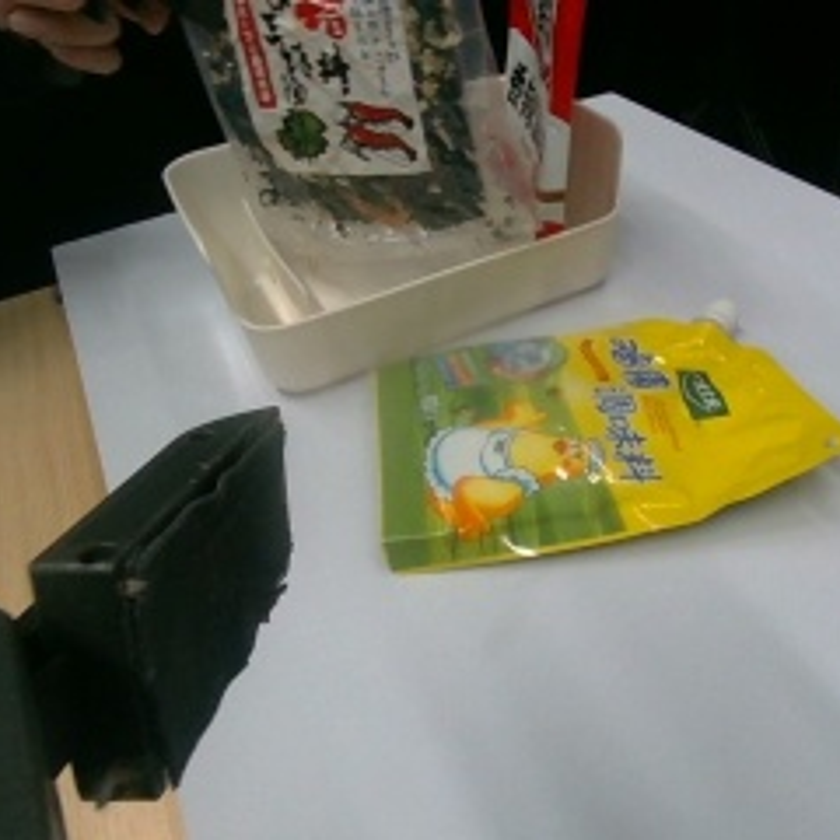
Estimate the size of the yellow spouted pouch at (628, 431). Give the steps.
True span ≈ 20.0 cm
Edges: (383, 470), (819, 402)
Apparent span = √((819 − 383)² + (470 − 402)²) = 441 px
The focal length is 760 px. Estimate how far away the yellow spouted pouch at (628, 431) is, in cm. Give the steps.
Distance from the camera = focal length × true span ÷ apparent span = 760 × 20.0 ÷ 441 = 34.5 cm
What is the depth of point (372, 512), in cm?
34.2
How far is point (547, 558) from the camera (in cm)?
31.6
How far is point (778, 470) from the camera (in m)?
0.313
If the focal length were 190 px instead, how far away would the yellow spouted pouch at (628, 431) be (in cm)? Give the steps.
Distance from the camera = focal length × true span ÷ apparent span = 190 × 20.0 ÷ 441 = 8.6 cm
